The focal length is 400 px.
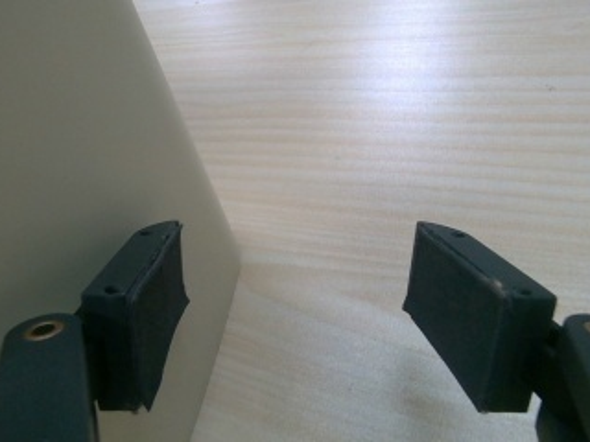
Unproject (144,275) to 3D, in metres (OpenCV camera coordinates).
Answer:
(-0.026, 0.009, 0.066)

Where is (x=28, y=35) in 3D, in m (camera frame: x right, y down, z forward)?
(-0.043, -0.030, 0.061)

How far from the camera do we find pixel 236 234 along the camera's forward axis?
175 mm

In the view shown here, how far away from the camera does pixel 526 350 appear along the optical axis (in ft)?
0.233

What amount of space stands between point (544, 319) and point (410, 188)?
109 mm

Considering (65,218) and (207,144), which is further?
(207,144)

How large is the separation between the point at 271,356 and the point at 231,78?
0.174 m

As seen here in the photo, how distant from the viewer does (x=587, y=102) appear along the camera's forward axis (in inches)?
7.26

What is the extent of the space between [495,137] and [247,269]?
0.122m

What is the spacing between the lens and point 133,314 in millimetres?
60

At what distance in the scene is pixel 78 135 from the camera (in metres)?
0.074

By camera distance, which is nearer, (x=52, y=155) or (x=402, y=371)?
(x=52, y=155)

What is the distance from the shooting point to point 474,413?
0.400 ft

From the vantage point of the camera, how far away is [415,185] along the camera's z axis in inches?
6.84

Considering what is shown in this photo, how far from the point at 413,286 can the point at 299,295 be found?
0.059m

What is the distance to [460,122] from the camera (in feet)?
0.624

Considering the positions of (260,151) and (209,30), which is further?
(209,30)
